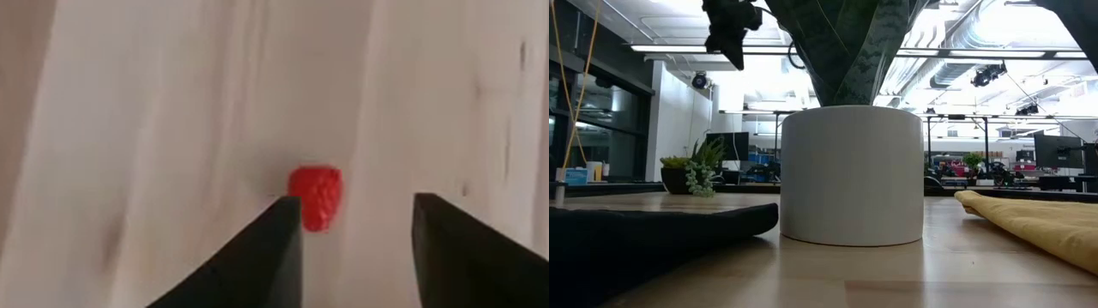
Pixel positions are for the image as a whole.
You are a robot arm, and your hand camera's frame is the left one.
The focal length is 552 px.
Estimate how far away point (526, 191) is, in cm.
25.7
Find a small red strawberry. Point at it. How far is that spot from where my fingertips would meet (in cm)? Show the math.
Where the fingertips would meet: pixel (366, 217), depth ≈ 10.9 cm
Small red strawberry: pixel (316, 195), depth ≈ 22.1 cm
Ahead = object depth − fingertip depth = 22.1 − 10.9 = 11.2 cm
Right of the fingertips ≈ -0.9 cm
Down from the fingertips ≈ 1.1 cm
Straight-line distance = √(ahead² + right² + down²) = √(11.2² + (-0.9)² + 1.1²) = 11.3 cm
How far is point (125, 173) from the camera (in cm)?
22.7
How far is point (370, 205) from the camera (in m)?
0.243
